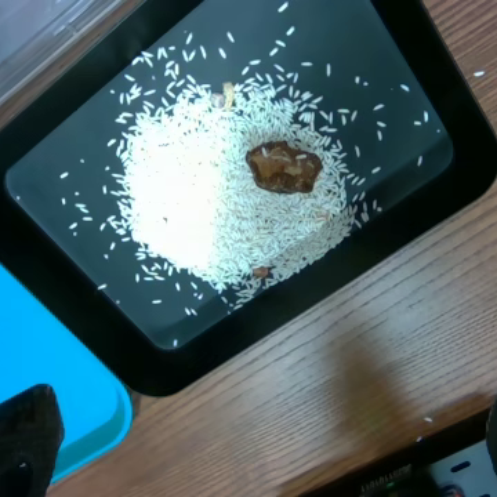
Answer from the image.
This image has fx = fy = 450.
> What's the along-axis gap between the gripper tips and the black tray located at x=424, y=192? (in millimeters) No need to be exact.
207
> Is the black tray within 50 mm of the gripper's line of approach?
no
